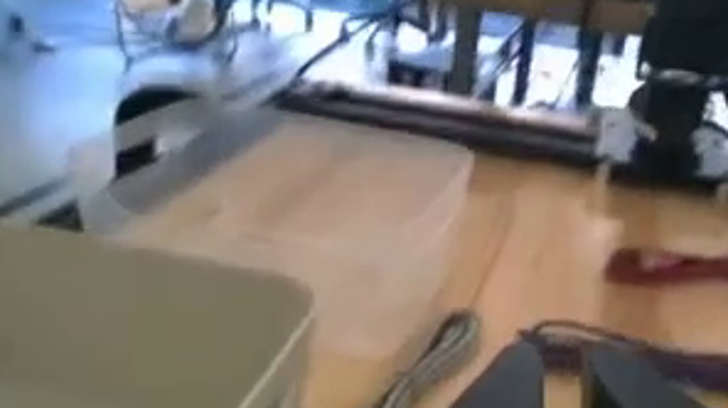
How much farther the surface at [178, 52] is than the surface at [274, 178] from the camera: 144.7 inches.
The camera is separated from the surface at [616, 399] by 3.2 inches.
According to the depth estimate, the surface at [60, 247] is 14.2 inches from the camera.
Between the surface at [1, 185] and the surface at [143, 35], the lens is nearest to the surface at [1, 185].
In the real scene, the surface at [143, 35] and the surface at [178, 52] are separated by 7.5 inches, point to point.
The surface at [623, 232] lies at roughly 23.5 inches from the camera.
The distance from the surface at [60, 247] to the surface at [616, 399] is 12.5 inches.
